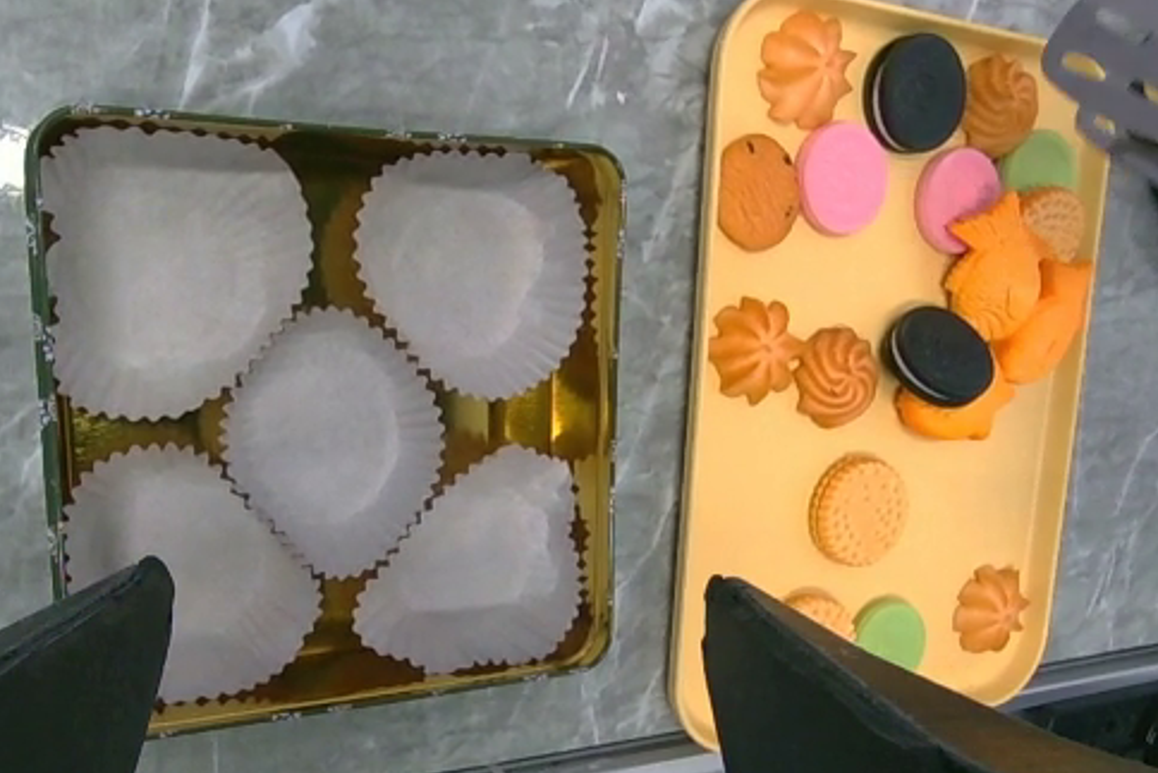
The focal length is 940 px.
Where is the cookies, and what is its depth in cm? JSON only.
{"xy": [860, 508], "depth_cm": 40.3}
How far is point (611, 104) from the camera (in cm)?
34.3
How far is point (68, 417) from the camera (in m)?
0.263
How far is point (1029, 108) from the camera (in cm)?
40.4
